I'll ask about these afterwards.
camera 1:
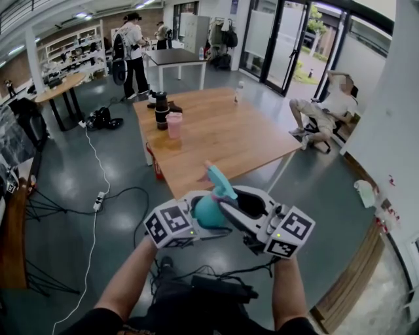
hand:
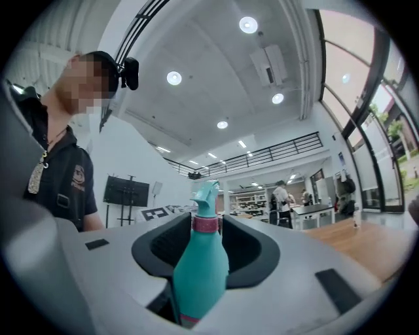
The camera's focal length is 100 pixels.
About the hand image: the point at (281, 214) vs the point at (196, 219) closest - The point at (196, 219).
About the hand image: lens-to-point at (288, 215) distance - 5.9ft.
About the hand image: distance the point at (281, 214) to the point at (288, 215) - 0.6ft.
